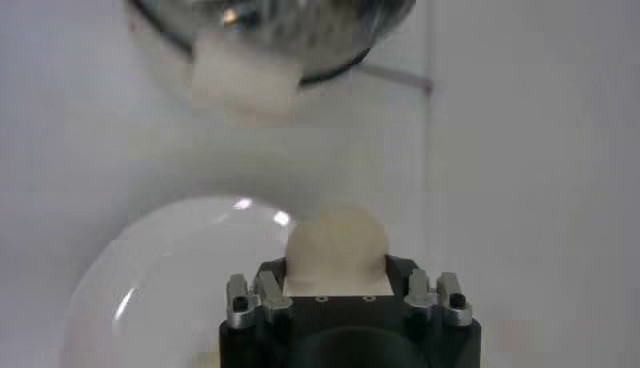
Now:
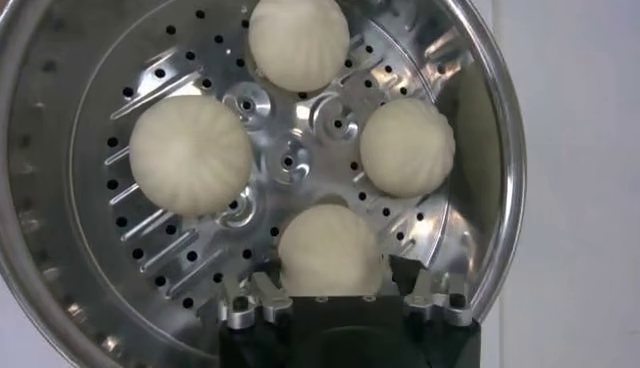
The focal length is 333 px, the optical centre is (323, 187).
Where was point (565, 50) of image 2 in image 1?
out of view
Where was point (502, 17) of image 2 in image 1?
out of view
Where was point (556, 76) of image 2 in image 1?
[462, 0]
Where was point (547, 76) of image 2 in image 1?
out of view
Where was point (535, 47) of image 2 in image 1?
out of view
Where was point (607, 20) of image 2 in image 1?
out of view
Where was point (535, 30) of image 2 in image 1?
out of view
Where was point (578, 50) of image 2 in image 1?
out of view
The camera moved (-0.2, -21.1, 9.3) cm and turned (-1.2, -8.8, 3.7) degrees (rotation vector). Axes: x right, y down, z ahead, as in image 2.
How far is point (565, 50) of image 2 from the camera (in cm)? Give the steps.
In image 1: out of view, so can't triangulate
Estimated depth ≈ 44.0 cm
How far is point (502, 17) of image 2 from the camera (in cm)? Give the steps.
In image 1: out of view, so can't triangulate
Estimated depth ≈ 45.0 cm
